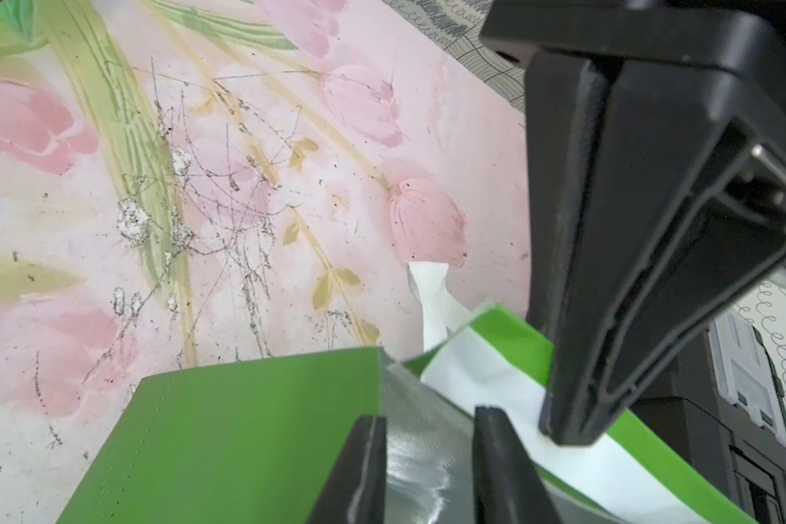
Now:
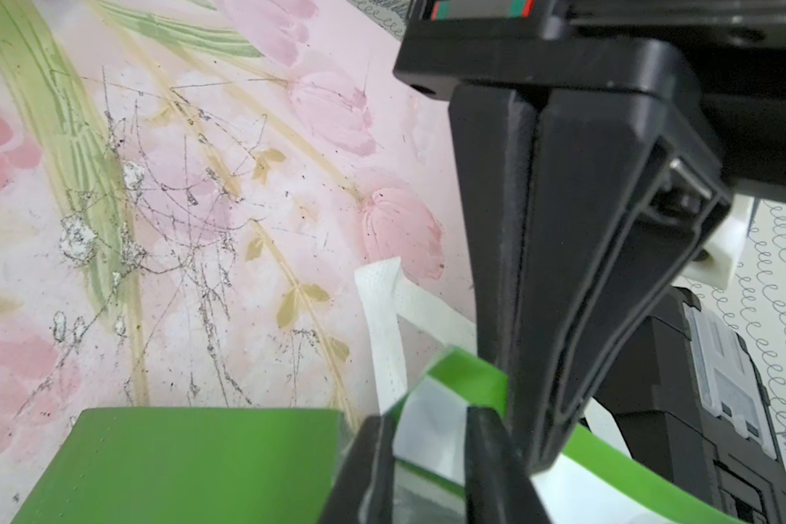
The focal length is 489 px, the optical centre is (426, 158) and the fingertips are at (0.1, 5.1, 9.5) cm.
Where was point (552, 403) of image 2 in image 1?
[597, 381]
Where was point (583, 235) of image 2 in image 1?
[642, 213]
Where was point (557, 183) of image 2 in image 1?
[620, 158]
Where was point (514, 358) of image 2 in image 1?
[561, 328]
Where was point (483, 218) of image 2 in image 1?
[545, 187]
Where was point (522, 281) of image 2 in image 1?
[577, 254]
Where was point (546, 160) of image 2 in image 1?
[611, 133]
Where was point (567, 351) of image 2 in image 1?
[616, 331]
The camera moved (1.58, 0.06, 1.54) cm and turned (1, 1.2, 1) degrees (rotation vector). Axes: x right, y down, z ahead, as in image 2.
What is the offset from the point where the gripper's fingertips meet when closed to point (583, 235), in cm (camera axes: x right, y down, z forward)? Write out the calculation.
Same point in image 1: (642, 213)
Lens distortion: small
Corrected for the turn = (642, 213) rotated by (-1, -1.2, -1) degrees = (631, 217)
Shift in x = 631 − 583 = 48 px
Pixels from centre = 631 − 426 = 205 px
Depth = (focal length × move right − pixels from centre × move ahead) / shift = (489 × 1.58 − 205 × 1.54) / 48 = (772.62 − 315.7) / 48 = 456.92 / 48 = 9.5 cm
Right of the camera = (x − centre x) × depth / focal length = (583 − 426) × 9.5 / 489 = 3.1 cm
Down from the camera = (y − centre y) × depth / focal length = (235 − 158) × 9.5 / 489 = 1.5 cm
From the fingertips = (right, down, depth) − fingertips = (3.1, 1.5, 9.5) − (0.1, 5.1, 9.5) = (3.0, -3.6, 0.0) cm
If I closed now, would that point be between the fingertips? no
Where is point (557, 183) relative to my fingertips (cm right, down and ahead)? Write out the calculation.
Same point in image 1: (620, 158)
Lens distortion: small
Corrected for the turn = (620, 158) rotated by (-1, -1.2, -1) degrees = (608, 163)
Shift in x = 608 − 557 = 51 px
Pixels from centre = 608 − 426 = 182 px
Depth = (focal length × move right − pixels from centre × move ahead) / shift = (489 × 1.58 − 182 × 1.54) / 51 = (772.62 − 280.28) / 51 = 492.34 / 51 = 9.7 cm
Right of the camera = (x − centre x) × depth / focal length = (557 − 426) × 9.7 / 489 = 2.6 cm
Down from the camera = (y − centre y) × depth / focal length = (183 − 158) × 9.7 / 489 = 0.5 cm
From the fingertips = (right, down, depth) − fingertips = (2.6, 0.5, 9.7) − (0.1, 5.1, 9.5) = (2.5, -4.6, 0.2) cm
If I closed now, would that point be between the fingertips? no
